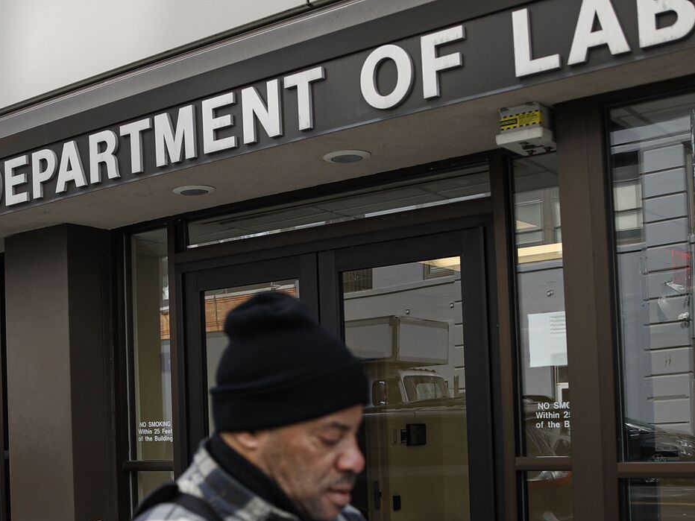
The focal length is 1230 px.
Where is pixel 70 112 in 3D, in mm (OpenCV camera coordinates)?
(-1760, -945, 7706)

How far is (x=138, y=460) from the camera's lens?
8.49 m

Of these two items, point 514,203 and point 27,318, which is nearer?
point 514,203

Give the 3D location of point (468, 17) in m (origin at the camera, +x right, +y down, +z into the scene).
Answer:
(0.54, -1.09, 5.58)

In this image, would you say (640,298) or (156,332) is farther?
(156,332)

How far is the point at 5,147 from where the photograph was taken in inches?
299

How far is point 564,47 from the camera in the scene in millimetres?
5286

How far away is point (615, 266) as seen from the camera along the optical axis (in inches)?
230

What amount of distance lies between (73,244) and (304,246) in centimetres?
178

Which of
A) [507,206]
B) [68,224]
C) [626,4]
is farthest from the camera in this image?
[68,224]

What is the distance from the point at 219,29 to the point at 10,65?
1930mm

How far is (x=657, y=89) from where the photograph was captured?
5685 millimetres

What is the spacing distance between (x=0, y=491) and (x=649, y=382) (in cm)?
536

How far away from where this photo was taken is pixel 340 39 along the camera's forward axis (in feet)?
19.7

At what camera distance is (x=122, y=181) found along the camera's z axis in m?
6.93

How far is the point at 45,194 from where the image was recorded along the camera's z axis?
24.1ft

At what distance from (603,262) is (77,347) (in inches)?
153

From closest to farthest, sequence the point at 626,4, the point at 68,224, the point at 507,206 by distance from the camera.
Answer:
the point at 626,4
the point at 507,206
the point at 68,224

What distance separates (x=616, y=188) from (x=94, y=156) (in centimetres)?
298

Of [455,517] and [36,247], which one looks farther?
[36,247]

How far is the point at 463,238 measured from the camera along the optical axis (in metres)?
6.75

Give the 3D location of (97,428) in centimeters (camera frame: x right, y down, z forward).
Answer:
(-172, 115, 833)

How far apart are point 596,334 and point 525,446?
35.7 inches
